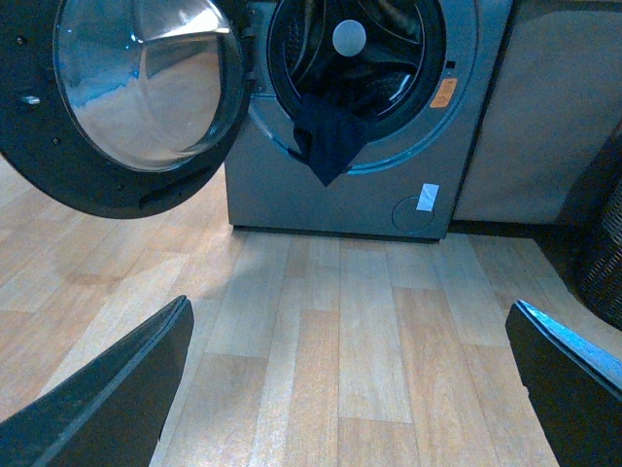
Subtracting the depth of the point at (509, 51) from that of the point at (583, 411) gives -784 mm.
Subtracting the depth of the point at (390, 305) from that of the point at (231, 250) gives 142 mm.
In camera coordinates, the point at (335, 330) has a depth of 849 mm.
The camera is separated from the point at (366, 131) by 938 mm.
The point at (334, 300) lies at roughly 927 mm from the camera.
